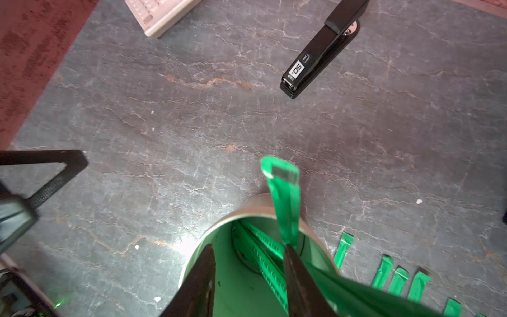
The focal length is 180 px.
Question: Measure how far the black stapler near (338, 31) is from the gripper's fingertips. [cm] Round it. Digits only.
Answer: 27

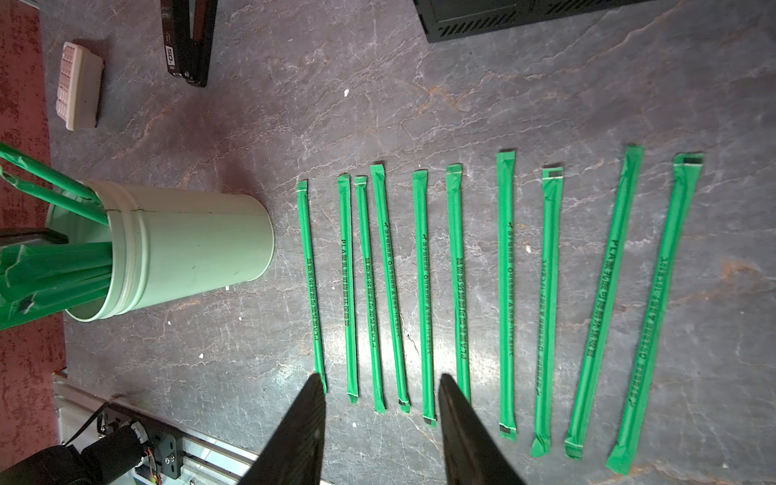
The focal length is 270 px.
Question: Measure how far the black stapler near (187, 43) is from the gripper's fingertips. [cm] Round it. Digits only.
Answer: 44

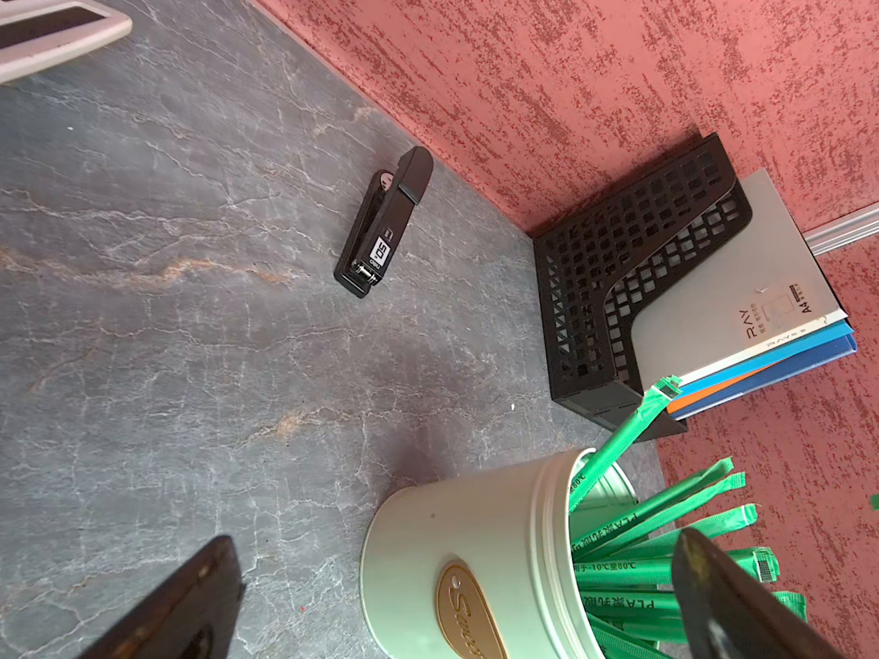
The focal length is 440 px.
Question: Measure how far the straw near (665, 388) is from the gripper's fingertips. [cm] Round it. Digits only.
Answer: 19

